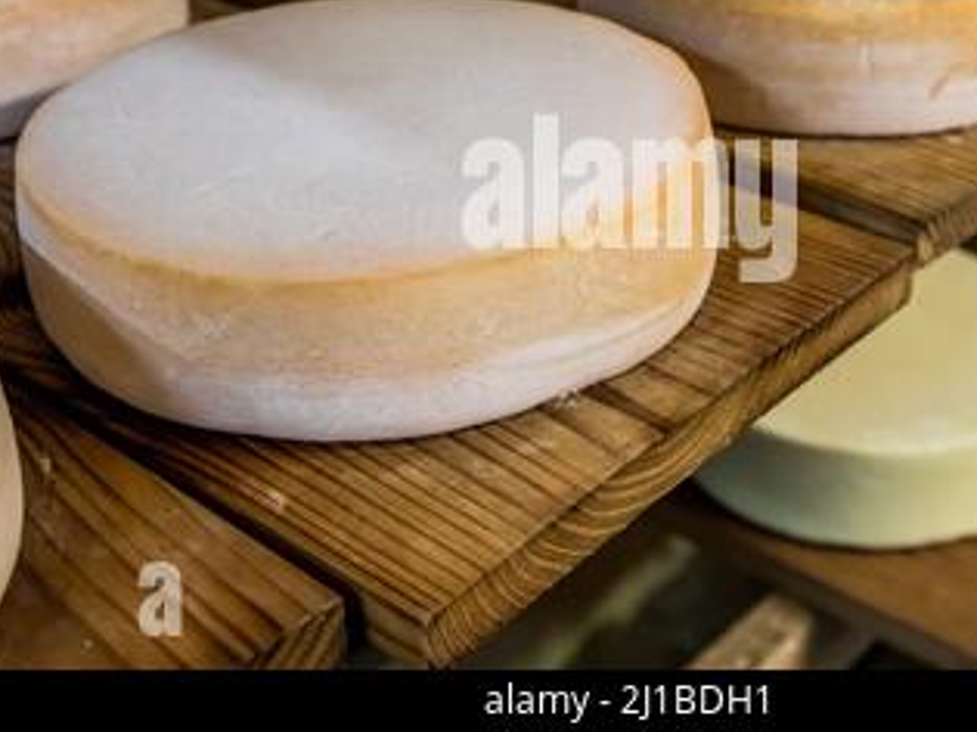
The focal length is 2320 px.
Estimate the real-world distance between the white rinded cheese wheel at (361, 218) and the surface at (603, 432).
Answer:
0.140 m
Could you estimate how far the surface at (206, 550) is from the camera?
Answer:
0.944 m
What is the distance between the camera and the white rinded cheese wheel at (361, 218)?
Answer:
0.975 m
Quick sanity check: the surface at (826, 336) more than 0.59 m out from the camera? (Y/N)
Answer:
Y
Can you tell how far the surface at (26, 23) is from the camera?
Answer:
1.176 m
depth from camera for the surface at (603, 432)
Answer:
1.004 m
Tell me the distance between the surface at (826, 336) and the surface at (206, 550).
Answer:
0.315 m
